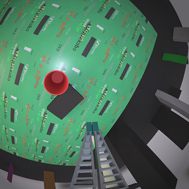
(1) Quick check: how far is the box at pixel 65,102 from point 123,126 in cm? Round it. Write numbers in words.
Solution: one hundred twenty-six centimetres
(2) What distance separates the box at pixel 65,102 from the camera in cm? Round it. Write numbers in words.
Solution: thirty-seven centimetres
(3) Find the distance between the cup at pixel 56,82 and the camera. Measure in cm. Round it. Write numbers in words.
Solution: thirty-five centimetres
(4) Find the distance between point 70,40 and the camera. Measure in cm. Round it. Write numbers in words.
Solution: thirty-one centimetres
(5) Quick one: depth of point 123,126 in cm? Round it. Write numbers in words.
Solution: one hundred thirty-four centimetres
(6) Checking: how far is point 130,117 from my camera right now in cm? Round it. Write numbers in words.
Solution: one hundred sixty-seven centimetres
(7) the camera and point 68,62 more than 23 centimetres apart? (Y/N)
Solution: Y
